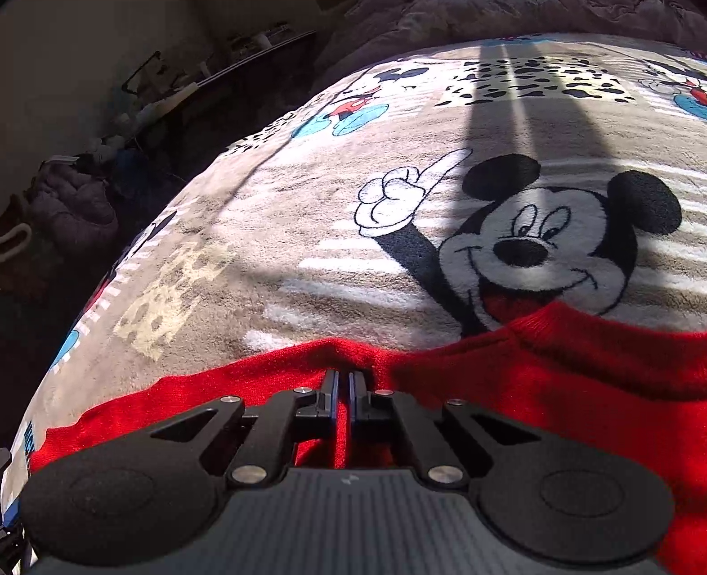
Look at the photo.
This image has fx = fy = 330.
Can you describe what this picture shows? A black two-jawed gripper is at a red garment lying on a beige Mickey Mouse blanket, with sunlight and shadows falling across it and a dark, cluttered area to the left.
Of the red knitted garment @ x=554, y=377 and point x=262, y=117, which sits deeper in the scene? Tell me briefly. Point x=262, y=117 is the farther one.
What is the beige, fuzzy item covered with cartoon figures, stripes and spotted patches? It is a blanket or bedspread with a cartoon print.
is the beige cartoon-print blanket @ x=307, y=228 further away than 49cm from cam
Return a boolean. False
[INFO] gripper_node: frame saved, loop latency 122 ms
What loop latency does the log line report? 122 ms
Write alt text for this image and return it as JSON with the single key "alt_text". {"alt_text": "A black robotic gripper at a red garment on a beige blanket printed with Mickey Mouse"}
